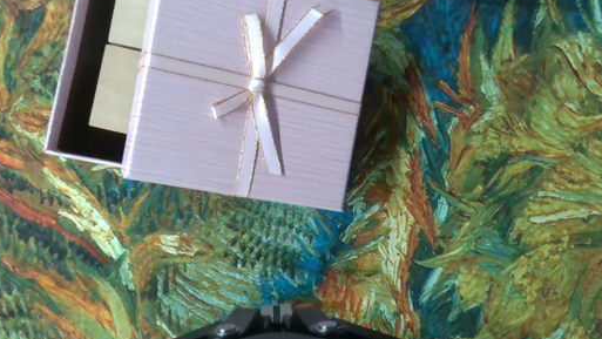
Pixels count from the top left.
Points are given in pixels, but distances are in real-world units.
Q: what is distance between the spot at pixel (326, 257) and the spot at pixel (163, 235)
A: 13.1 cm.
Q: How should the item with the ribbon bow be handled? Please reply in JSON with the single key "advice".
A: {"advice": "Grip it gently by its sides, and avoid crushing it or pulling on the bow."}
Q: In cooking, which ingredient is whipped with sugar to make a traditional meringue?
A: Egg whites
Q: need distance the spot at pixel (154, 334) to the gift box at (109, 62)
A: 21.3 cm.
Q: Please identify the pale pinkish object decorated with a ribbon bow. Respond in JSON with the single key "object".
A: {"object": "gift box"}
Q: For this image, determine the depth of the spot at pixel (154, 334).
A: 41.9 cm.
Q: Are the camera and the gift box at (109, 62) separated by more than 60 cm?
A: No.
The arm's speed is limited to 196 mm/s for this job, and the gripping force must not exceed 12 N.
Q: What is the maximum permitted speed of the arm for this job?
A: 196 mm/s
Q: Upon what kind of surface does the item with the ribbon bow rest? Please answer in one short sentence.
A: It rests on a surface with a colourful, swirling, paint-like pattern.
